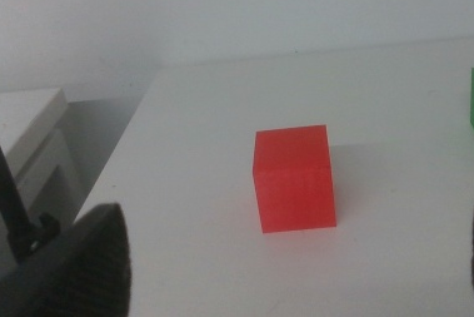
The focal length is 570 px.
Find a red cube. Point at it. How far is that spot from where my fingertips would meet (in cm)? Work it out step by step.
Where the fingertips would meet: pixel (306, 239), depth ≈ 11.9 cm
Red cube: pixel (292, 168), depth ≈ 36.3 cm
Forward = object depth − fingertip depth = 36.3 − 11.9 = 24.4 cm
Right of the fingertips ≈ -0.1 cm
Down from the fingertips ≈ 1.8 cm
Distance = √(forward² + right² + down²) = √(24.4² + (-0.1)² + 1.8²) = 24.5 cm
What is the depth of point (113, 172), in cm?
49.1
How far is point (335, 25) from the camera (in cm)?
63.2
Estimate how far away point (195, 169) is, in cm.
47.7
